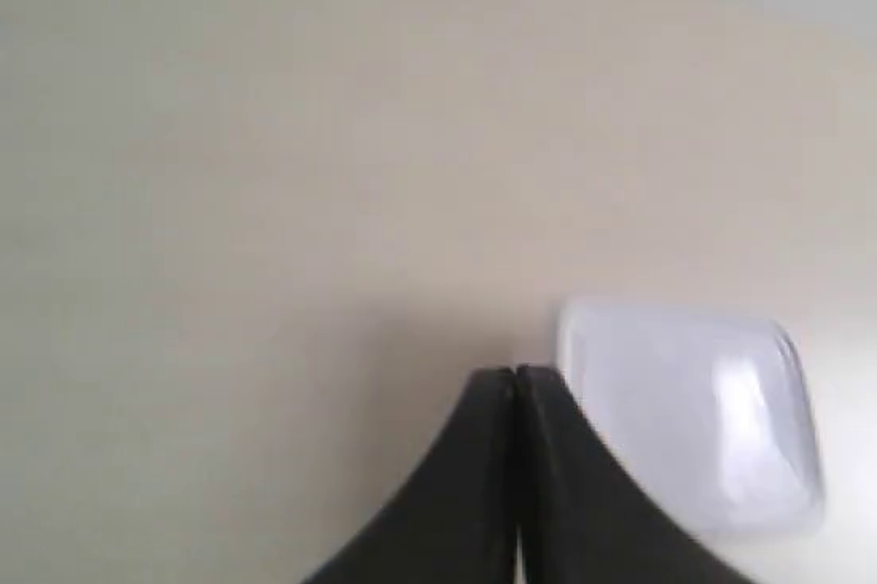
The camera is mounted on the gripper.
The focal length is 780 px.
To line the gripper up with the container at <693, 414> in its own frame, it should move 121 millimetres right and 231 millimetres down.
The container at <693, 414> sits 427 millimetres from the gripper's fingertips.
